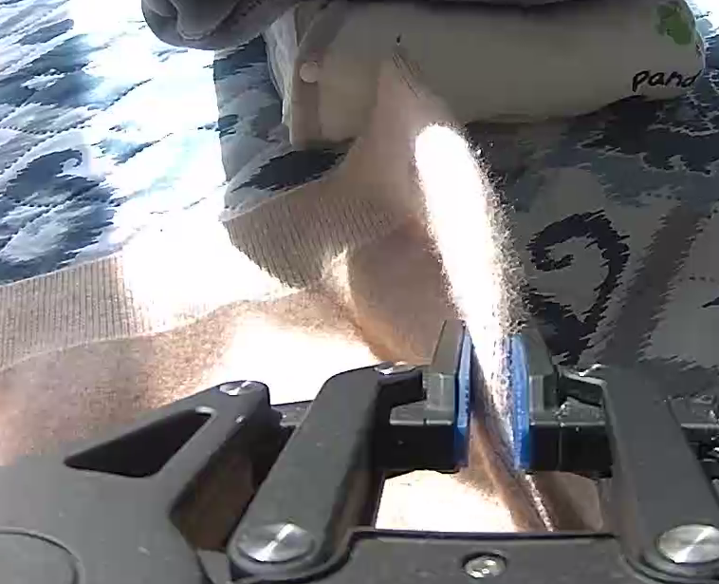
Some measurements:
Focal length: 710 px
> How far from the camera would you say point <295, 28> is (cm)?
I'd estimate 26.5cm.
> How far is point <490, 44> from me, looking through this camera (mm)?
Approximately 270mm.
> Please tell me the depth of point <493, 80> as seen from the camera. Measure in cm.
Somewhere near 27.5cm.
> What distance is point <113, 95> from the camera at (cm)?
Around 34.1cm.
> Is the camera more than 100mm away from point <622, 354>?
Yes.
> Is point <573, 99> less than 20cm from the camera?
No.
